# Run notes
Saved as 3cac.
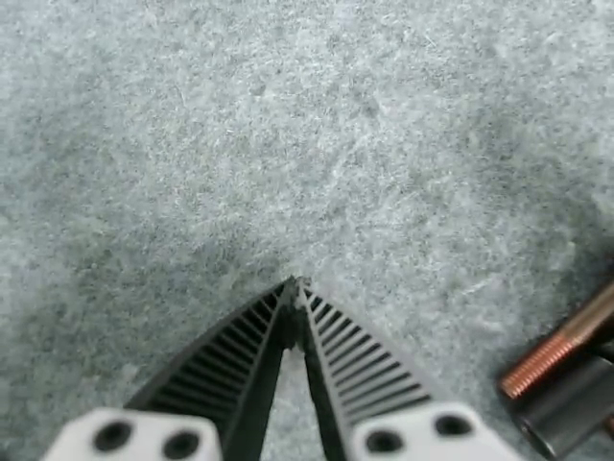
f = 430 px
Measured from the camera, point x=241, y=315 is 0.11 meters away.
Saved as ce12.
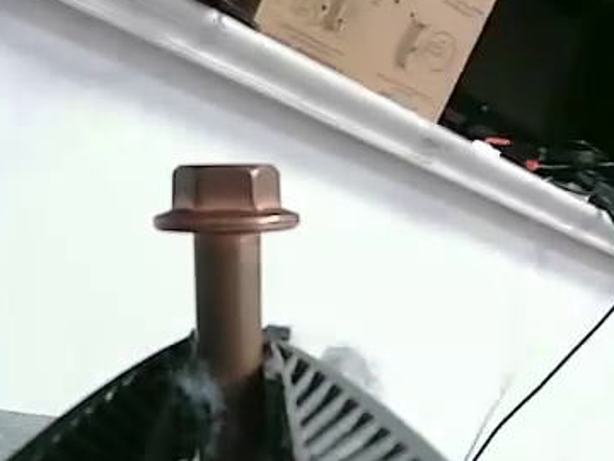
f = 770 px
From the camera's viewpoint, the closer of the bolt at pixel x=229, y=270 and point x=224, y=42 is the bolt at pixel x=229, y=270.
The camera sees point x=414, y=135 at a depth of 0.58 meters.
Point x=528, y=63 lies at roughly 1.00 meters from the camera.
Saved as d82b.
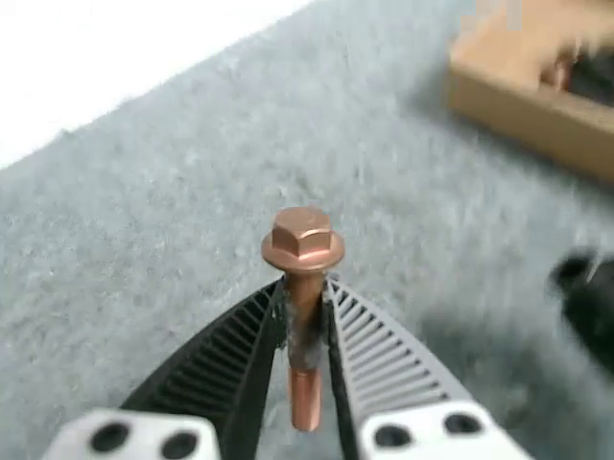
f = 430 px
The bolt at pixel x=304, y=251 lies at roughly 0.11 meters from the camera.
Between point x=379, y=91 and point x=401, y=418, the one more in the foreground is point x=401, y=418.
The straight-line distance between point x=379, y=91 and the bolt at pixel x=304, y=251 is 0.26 meters.
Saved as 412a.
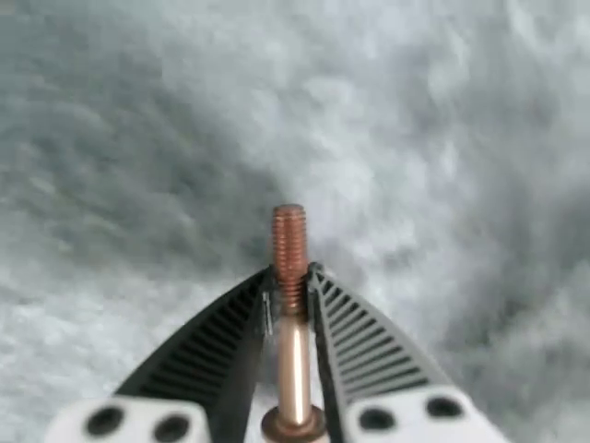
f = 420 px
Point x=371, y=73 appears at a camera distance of 0.12 meters.
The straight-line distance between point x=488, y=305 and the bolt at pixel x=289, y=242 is 0.08 meters.
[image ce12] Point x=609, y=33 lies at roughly 1.08 meters from the camera.
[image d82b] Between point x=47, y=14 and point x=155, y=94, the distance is 0.10 meters.
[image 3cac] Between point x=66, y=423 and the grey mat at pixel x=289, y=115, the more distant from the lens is the grey mat at pixel x=289, y=115.
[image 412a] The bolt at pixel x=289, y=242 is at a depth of 0.12 meters.
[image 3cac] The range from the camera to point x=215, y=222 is 0.17 meters.
